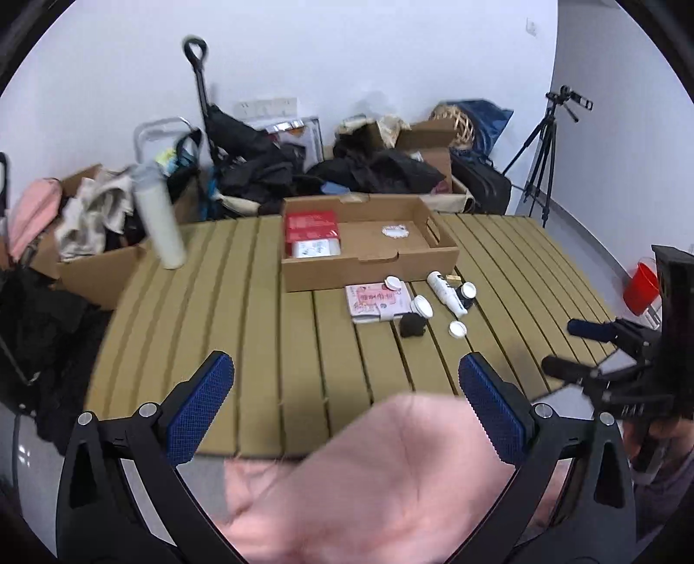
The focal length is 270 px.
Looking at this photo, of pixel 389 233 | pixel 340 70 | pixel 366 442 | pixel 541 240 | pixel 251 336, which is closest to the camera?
pixel 366 442

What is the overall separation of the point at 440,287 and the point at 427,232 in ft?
0.57

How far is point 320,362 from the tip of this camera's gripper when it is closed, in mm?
241

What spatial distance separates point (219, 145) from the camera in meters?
0.72

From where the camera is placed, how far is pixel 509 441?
0.192 ft

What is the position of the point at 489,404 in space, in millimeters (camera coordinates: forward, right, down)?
(74, 50, 43)

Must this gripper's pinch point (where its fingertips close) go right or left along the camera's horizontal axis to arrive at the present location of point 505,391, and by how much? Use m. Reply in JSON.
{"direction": "right", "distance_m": 0.054}

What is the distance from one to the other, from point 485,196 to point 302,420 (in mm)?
735

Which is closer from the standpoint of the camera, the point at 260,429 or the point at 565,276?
the point at 260,429

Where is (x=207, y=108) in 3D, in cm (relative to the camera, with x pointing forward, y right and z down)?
(63.8, -43.0, -53.3)

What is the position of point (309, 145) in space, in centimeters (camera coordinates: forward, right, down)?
(90.9, -13.2, -49.5)

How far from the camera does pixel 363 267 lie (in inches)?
16.93

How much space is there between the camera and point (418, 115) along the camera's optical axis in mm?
951

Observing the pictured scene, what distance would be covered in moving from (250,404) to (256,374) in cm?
4.5

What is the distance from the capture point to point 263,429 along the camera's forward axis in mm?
277

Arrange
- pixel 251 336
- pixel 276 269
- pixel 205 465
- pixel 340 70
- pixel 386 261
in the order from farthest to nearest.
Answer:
1. pixel 340 70
2. pixel 276 269
3. pixel 386 261
4. pixel 251 336
5. pixel 205 465

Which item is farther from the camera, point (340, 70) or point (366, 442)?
point (340, 70)

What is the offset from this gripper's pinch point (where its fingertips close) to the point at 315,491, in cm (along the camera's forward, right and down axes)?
(5.6, -2.6, 16.1)

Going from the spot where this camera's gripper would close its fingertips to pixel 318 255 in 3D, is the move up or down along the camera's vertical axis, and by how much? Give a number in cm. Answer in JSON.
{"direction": "up", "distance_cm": 7.2}

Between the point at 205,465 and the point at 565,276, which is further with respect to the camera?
the point at 565,276

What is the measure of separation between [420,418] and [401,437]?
0.094 feet

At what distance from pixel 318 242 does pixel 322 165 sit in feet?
1.59

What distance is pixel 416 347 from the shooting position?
1.233 ft

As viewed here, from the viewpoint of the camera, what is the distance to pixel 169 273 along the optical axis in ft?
1.52

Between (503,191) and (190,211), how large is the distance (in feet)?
3.68

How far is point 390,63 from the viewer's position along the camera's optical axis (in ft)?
2.60

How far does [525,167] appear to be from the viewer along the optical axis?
1137mm
